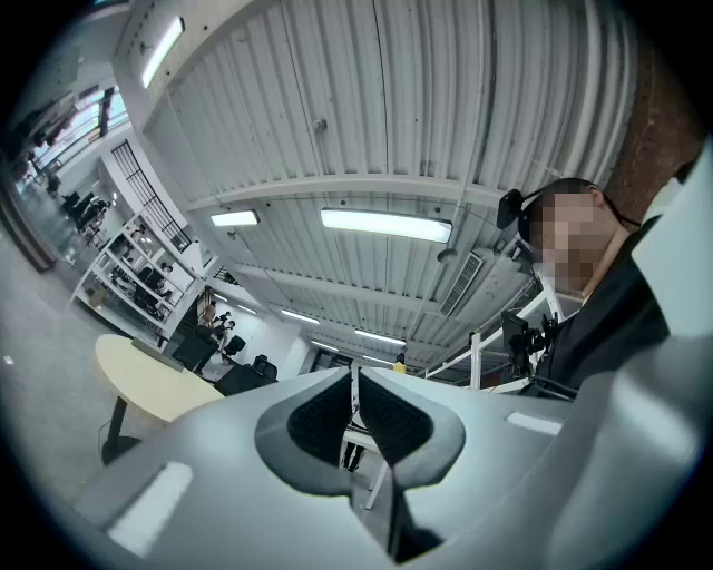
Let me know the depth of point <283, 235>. 2.575 m
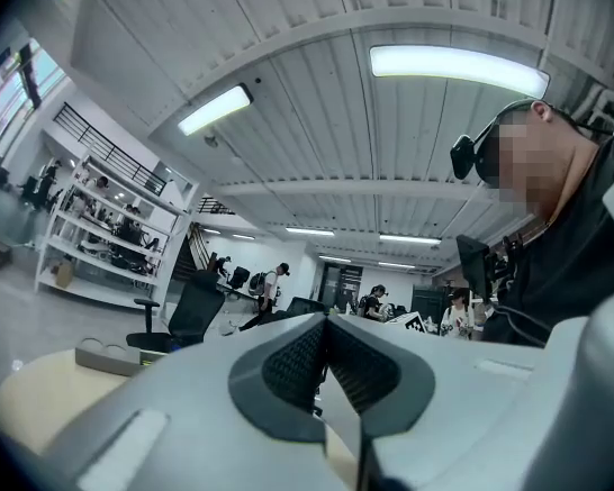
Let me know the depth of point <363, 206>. 3.013 m
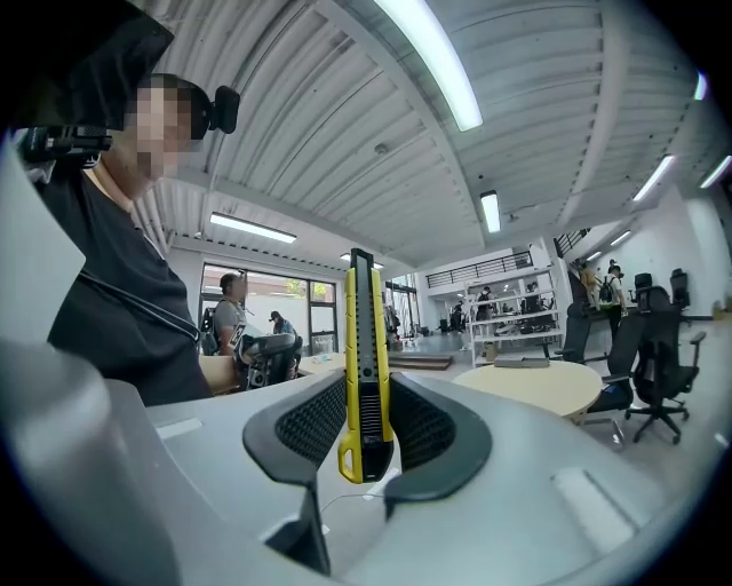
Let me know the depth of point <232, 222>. 1.765 m
